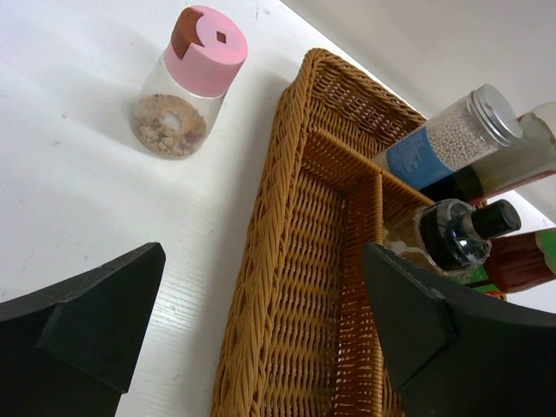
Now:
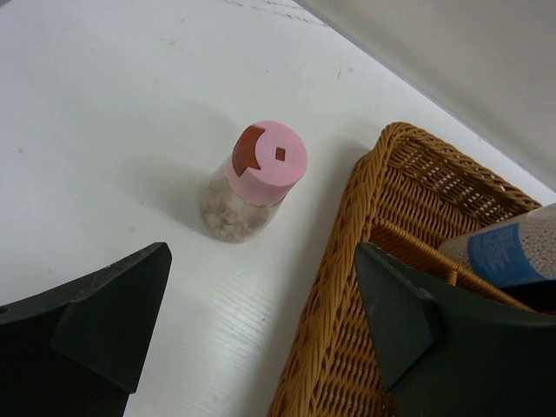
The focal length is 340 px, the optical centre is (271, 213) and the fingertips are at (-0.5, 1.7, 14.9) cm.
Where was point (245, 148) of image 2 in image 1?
[186, 27]
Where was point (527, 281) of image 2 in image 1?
[437, 176]
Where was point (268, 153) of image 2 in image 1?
[209, 34]
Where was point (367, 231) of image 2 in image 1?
[303, 136]
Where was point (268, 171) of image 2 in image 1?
[211, 50]
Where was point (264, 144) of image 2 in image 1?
[205, 26]
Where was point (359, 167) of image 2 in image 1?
[285, 94]
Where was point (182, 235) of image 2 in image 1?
[116, 151]
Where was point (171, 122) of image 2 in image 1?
[88, 38]
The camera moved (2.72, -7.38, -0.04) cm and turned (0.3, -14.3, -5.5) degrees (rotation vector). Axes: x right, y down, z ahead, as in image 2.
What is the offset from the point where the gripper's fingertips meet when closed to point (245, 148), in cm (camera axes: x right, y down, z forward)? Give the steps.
Match in image 1: (186, 27)
Lens distortion: small
Corrected for the turn = (186, 27) rotated by (-0.3, 14.3, 5.5) degrees = (290, 31)
Parallax in y = 31 − 148 = -117 px
Pixels from centre = 31 − 213 = -182 px
Depth = (focal length × move down − pixels from centre × move ahead) ÷ parallax = (340 × (-7.38) − (-182) × (-0.04)) ÷ (-117) = (-2509.2 − 7.28) ÷ (-117) = -2516.48 ÷ (-117) = 21.5 cm
Right of the camera = (x − centre x) × depth ÷ focal length = (245 − 271) × 21.5 ÷ 340 = -1.6 cm
Down from the camera = (y − centre y) × depth ÷ focal length = (148 − 213) × 21.5 ÷ 340 = -4.1 cm
Offset = (right, down, depth) − fingertips = (-1.6, -4.1, 21.5) − (-0.5, 1.7, 14.9) = (-1.1, -5.8, 6.6) cm
Between the fingers? no
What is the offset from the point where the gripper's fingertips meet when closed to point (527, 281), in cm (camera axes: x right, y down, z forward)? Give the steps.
Match in image 1: (437, 176)
Lens distortion: small
Corrected for the turn = (437, 176) rotated by (-0.3, 14.3, 5.5) degrees = (563, 195)
Parallax in y = 195 − 281 = -86 px
Pixels from centre = 195 − 213 = -18 px
Depth = (focal length × move down − pixels from centre × move ahead) ÷ parallax = (340 × (-7.38) − (-18) × (-0.04)) ÷ (-86) = (-2509.2 − 0.72) ÷ (-86) = -2509.92 ÷ (-86) = 29.2 cm
Right of the camera ≈ 22.3 cm
Down from the camera ≈ 5.9 cm
Offset = (right, down, depth) − fingertips = (22.3, 5.9, 29.2) − (-0.5, 1.7, 14.9) = (22.8, 4.2, 14.3) cm
Between the fingers? no
